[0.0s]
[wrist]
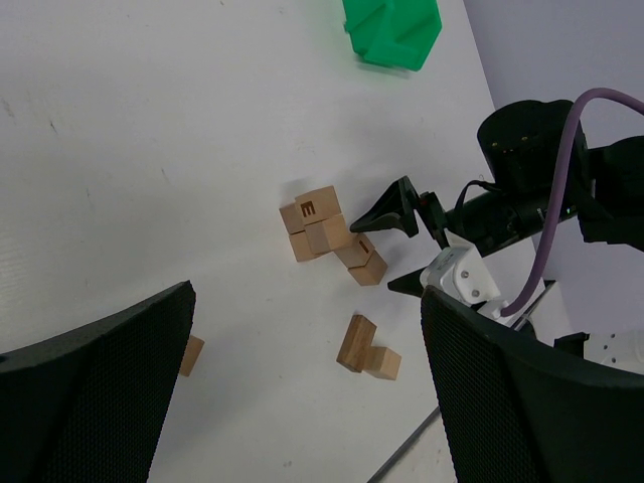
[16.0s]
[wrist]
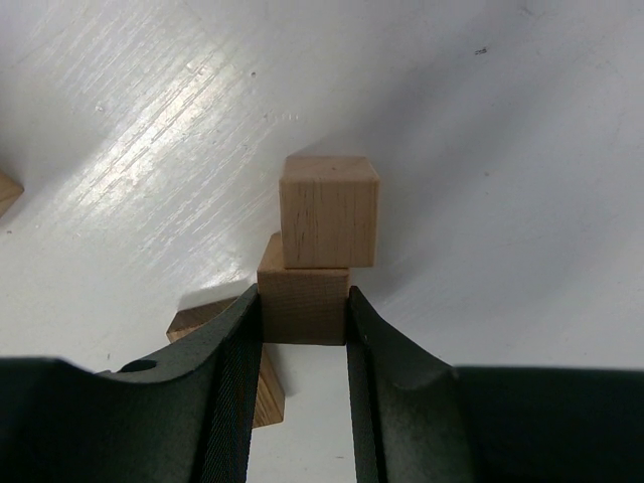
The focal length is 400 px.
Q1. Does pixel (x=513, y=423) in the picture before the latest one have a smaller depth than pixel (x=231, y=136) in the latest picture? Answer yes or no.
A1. Yes

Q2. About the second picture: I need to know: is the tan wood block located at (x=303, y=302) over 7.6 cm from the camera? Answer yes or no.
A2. Yes

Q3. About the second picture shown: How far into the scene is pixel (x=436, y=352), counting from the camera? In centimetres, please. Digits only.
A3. 17.7

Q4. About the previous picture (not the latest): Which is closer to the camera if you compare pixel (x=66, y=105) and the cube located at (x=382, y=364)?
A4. pixel (x=66, y=105)

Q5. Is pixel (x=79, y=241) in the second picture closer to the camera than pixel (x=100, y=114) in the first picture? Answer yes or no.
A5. Yes

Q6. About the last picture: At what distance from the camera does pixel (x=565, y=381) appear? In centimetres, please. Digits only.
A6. 3.3

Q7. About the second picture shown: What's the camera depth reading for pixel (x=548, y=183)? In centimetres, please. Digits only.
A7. 14.6

